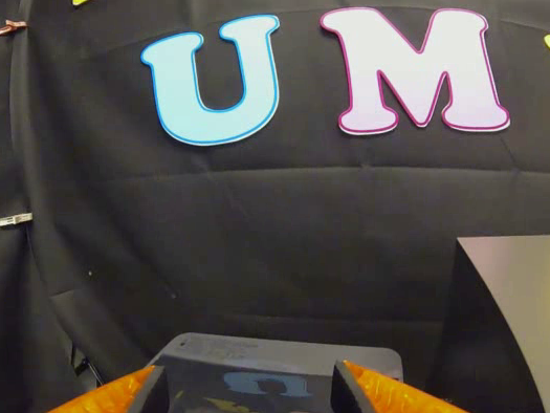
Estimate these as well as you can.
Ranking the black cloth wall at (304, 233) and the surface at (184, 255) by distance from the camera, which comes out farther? The surface at (184, 255).
